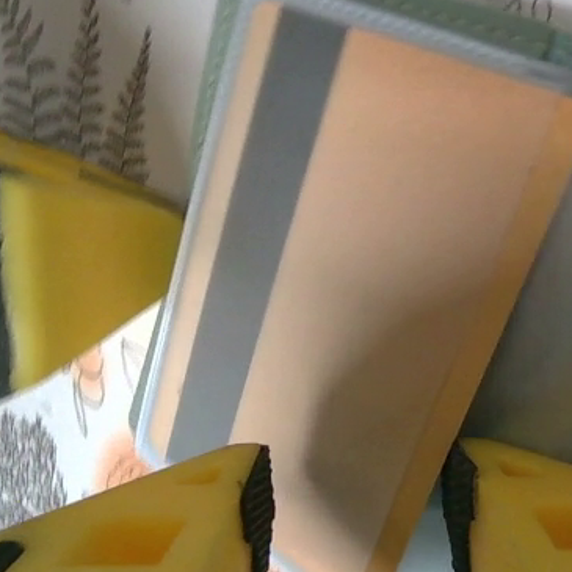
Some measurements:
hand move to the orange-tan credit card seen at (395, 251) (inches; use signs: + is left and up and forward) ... -0.2, 1.3, 0.3
